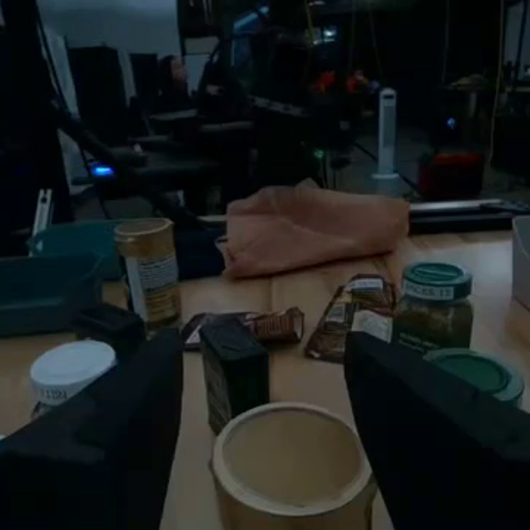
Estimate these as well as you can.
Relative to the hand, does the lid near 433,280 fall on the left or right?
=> Right
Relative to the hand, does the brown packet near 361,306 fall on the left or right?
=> Right
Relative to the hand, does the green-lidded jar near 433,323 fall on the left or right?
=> Right
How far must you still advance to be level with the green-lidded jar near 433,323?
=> About 18.8cm
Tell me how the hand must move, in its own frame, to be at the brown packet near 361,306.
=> 12.6cm right / 15.2cm down / 34.4cm forward
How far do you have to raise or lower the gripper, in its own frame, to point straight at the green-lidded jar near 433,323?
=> 9.0cm down
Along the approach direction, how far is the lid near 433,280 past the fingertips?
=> About 19.7cm
